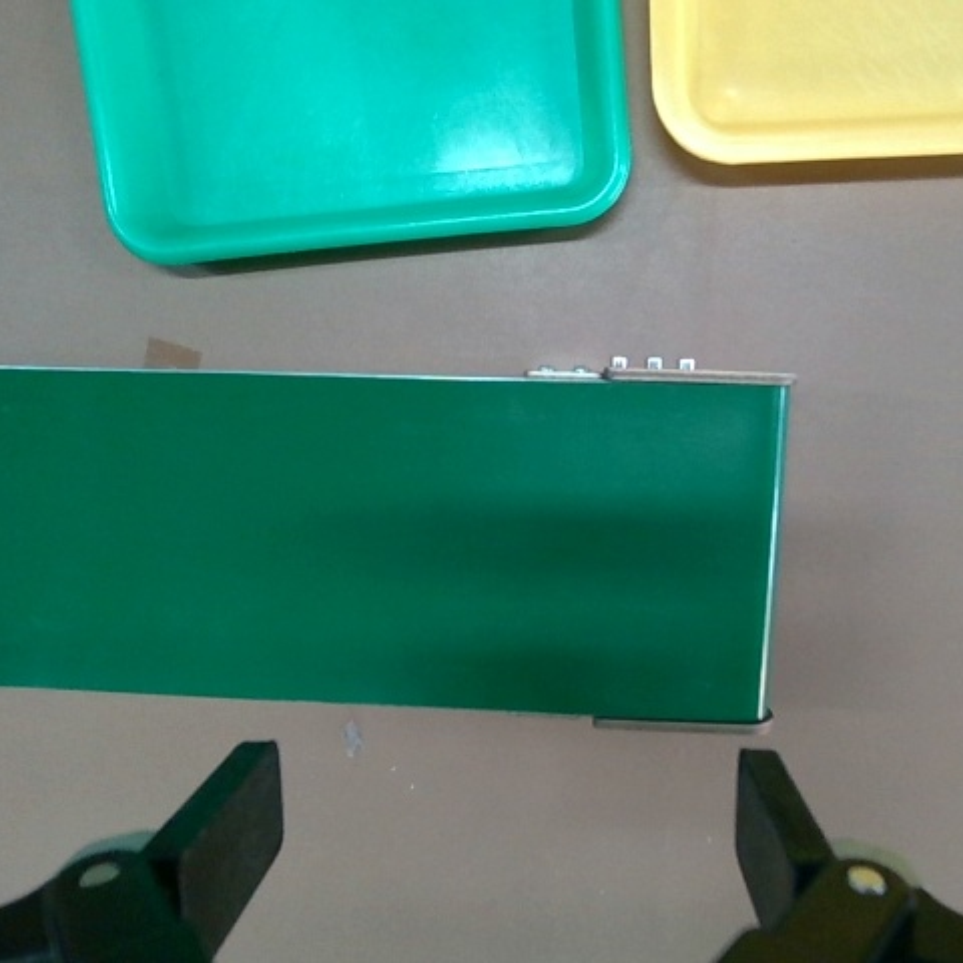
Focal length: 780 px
(1) If the photo were rotated a quarter turn counterclockwise, would the yellow tray near (765, 81) end up nearer the top or bottom?
Solution: Top
(2) Would the yellow tray near (765, 81) have to move rightward in the picture to reach its centre?
Solution: No
